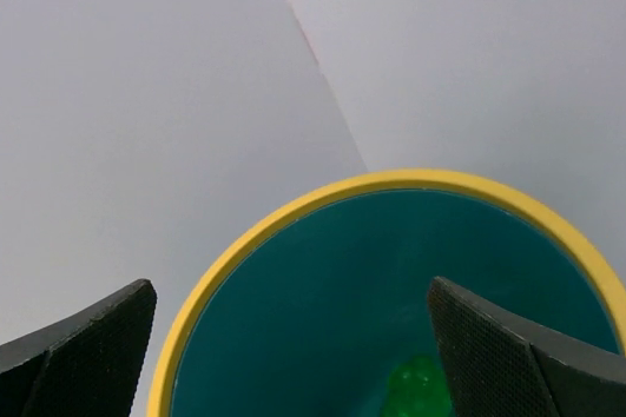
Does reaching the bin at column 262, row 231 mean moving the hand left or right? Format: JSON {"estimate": "left"}
